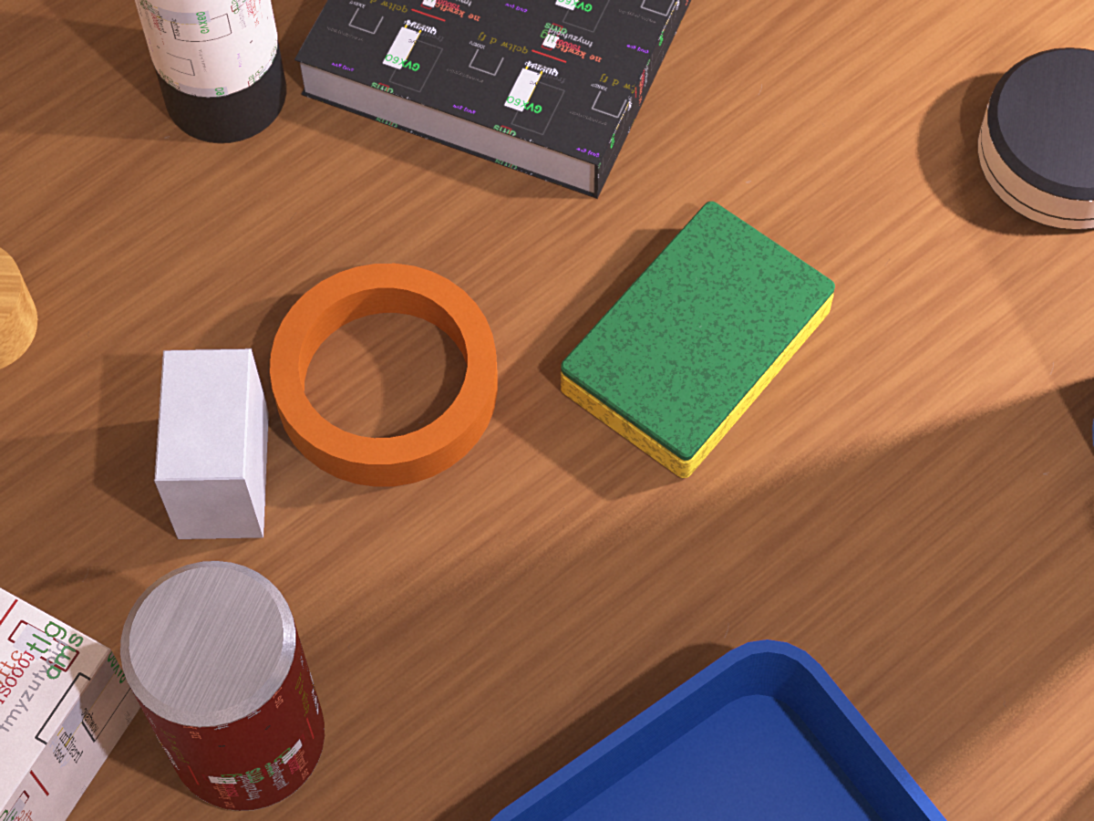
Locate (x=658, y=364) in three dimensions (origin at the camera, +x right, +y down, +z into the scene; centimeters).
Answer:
(5.0, -2.1, 98.3)

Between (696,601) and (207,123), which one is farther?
(207,123)

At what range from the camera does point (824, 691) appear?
2.901 ft

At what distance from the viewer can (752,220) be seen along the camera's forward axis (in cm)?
104.5

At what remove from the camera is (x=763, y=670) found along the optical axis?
2.989ft

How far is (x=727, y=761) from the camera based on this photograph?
0.93m

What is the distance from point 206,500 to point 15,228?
0.20 m

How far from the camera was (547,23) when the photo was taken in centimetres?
105.9

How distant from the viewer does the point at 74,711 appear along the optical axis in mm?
871

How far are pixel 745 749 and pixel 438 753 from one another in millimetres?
130

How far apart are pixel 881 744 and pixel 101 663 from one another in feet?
1.02

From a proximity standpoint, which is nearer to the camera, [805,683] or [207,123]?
[805,683]

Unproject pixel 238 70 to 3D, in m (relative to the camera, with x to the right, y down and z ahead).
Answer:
(-0.143, -0.157, 1.018)

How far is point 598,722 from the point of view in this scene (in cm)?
93.7

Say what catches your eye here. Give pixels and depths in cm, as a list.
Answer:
- sponge (696, 338): 98.8 cm

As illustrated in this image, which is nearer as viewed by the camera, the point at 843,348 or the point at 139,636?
the point at 139,636

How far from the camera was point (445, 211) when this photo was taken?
3.439ft

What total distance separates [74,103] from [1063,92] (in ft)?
1.56
